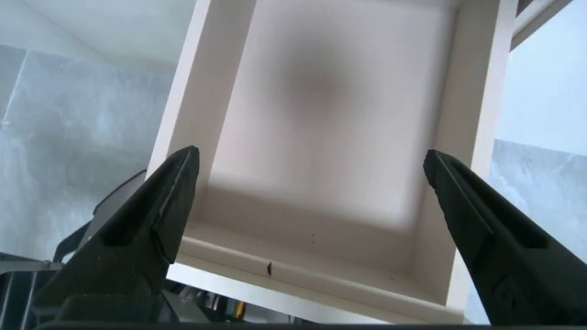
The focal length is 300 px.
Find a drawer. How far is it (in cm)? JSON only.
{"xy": [325, 87], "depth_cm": 46.7}
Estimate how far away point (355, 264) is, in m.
0.415
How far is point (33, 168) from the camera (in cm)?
91.9
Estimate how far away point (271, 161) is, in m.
0.465
